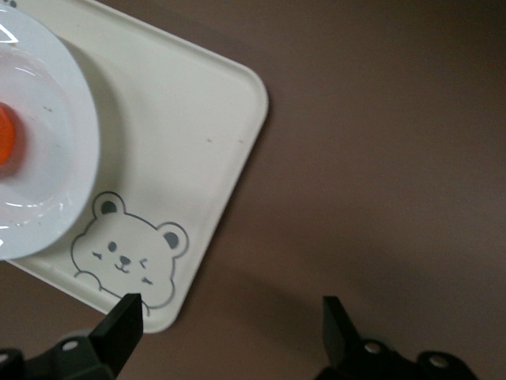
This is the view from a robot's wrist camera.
> Is the white plate at (48,174) right of the gripper or left of it?
left
> How far in front of the tool tip does the white plate at (48,174) sit along the approach axis, ignoring sideways offset, in cm? Round it. Say it as you would aloud.
fifteen centimetres
> I'm the arm. In my wrist camera, how far is the white plate at (48,174) above or below where I'm pointing, in cm? Round it. Say it as you would aloud.
up six centimetres
